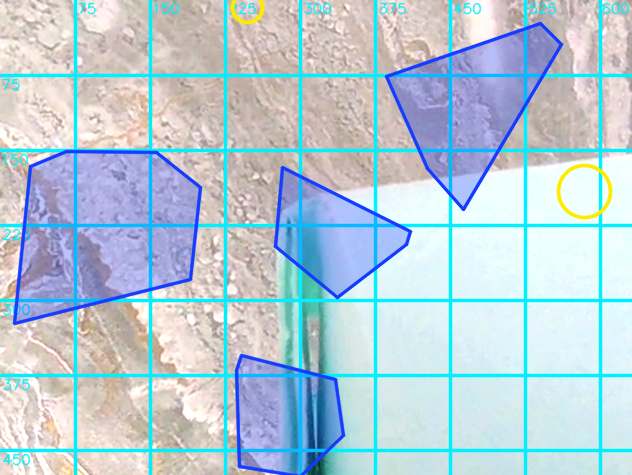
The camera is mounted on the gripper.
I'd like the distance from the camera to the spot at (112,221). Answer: ~0.162 m
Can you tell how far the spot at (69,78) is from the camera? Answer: ~0.158 m
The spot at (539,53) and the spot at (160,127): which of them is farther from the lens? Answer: the spot at (539,53)
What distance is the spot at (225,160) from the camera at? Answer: ~0.174 m
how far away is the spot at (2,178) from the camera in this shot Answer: ~0.152 m
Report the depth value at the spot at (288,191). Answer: ~0.182 m
